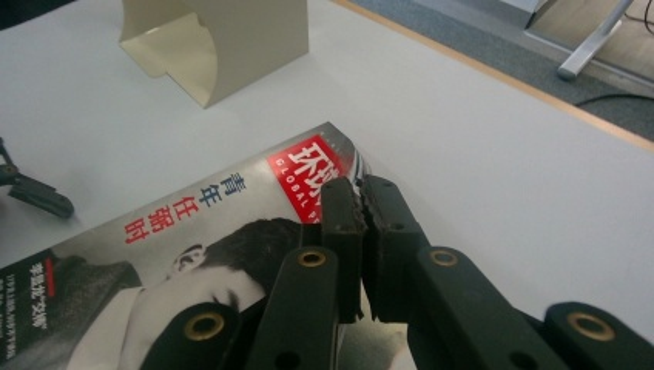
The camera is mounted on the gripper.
> Say the depth of the point at <250, 178>.
0.283 m
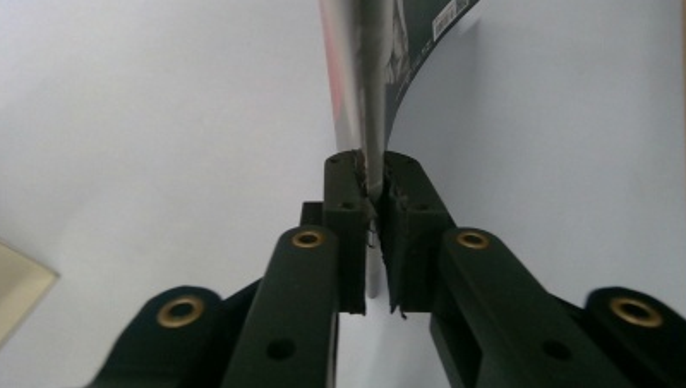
> Say the depth of the point at <234, 242>.
0.184 m
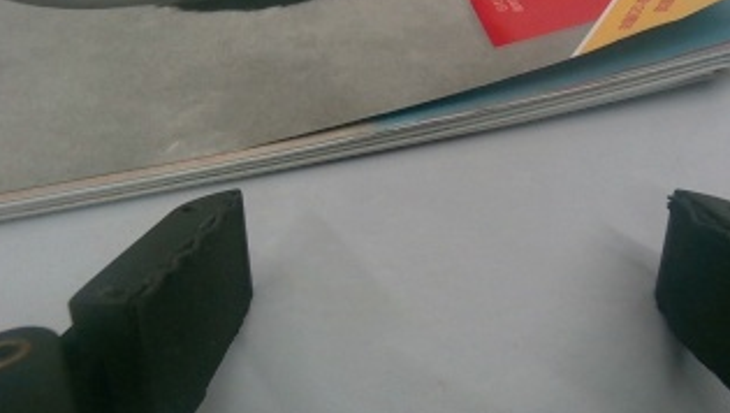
> Say the depth of the point at <75, 82>.
0.131 m
